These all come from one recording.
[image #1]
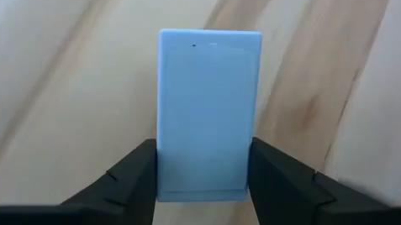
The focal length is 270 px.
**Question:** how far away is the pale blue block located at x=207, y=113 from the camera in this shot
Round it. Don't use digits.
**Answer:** nine centimetres

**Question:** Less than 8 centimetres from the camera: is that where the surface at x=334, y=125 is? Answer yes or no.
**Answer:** no

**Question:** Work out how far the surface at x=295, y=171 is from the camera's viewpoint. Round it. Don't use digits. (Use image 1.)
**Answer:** eight centimetres

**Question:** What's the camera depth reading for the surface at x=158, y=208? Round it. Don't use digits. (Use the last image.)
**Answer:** twelve centimetres

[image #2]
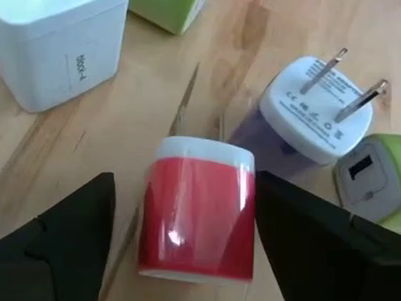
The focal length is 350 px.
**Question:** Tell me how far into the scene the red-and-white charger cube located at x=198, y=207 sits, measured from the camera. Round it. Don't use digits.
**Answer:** nine centimetres

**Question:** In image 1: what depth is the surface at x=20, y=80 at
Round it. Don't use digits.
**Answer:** eleven centimetres

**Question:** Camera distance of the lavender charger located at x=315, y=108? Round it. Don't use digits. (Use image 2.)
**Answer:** ten centimetres

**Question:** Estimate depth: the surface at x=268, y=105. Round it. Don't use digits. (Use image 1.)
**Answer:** fourteen centimetres

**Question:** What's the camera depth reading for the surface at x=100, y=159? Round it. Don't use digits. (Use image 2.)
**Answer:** eleven centimetres

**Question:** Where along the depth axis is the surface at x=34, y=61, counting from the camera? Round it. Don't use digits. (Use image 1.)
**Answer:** eleven centimetres

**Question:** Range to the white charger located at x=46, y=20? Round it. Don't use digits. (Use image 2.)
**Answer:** eight centimetres

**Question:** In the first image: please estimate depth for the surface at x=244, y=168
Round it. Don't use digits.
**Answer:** ten centimetres

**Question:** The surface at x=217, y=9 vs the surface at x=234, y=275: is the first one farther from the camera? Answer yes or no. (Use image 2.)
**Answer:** yes

